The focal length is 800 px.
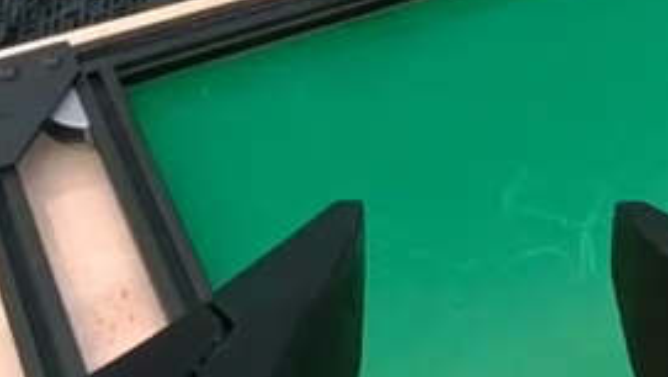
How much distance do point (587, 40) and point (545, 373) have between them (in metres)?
0.208

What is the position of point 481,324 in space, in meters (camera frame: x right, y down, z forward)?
(0.068, 0.061, 0.366)

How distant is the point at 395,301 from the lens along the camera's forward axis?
1.210ft

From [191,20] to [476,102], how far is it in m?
0.160

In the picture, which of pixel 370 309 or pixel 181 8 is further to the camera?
pixel 181 8

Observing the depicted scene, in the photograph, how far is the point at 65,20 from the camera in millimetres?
798

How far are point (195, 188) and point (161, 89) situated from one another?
6.2 centimetres

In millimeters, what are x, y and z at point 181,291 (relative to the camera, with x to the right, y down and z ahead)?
(-62, 42, 347)

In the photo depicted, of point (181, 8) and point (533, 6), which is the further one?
point (533, 6)

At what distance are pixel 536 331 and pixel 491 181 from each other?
8.0 centimetres

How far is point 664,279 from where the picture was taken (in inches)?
3.37

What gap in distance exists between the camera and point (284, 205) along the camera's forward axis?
15.32 inches

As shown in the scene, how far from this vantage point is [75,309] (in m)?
0.359

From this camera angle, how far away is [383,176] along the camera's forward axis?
1.320 ft

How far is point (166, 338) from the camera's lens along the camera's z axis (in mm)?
71

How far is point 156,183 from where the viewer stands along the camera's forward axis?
0.371 m

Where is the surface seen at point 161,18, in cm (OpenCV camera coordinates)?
(-9.1, -9.1, 42.9)

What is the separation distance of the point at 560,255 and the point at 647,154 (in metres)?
0.086

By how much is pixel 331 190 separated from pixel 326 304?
12.38 inches

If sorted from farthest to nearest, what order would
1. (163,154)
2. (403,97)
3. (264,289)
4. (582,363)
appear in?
(403,97) > (163,154) > (582,363) > (264,289)

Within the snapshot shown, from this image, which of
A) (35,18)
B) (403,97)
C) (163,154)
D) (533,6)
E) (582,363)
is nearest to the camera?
(582,363)

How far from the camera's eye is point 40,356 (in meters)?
0.336

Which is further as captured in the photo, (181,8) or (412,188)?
(181,8)
